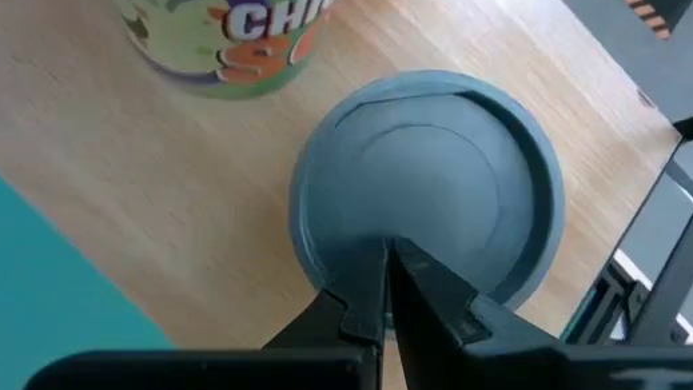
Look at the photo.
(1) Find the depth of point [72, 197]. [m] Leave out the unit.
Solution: 0.122
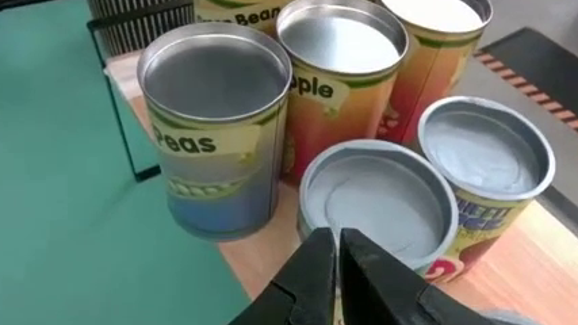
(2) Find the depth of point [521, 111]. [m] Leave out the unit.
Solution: 1.845
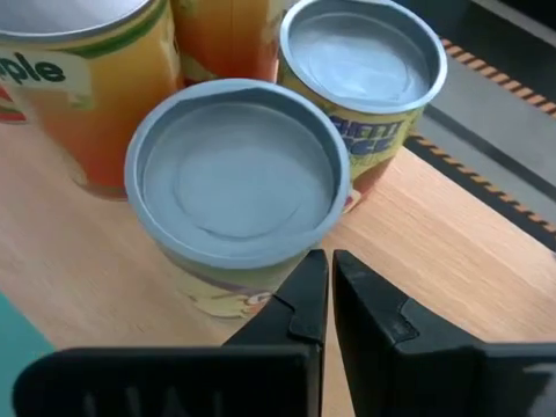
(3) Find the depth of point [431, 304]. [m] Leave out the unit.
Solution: 0.185
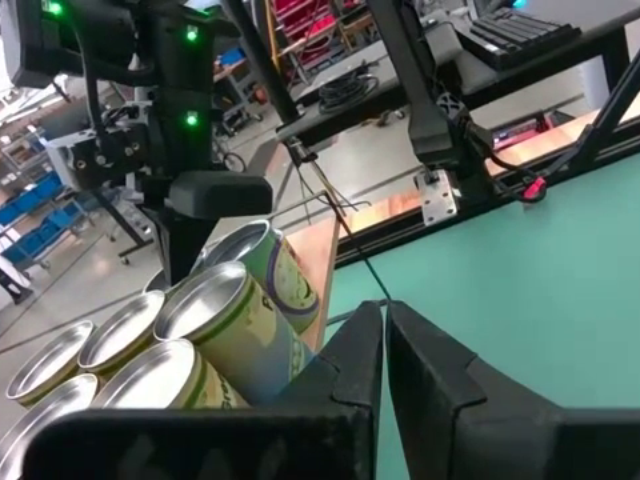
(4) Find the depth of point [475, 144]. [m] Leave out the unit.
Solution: 0.555
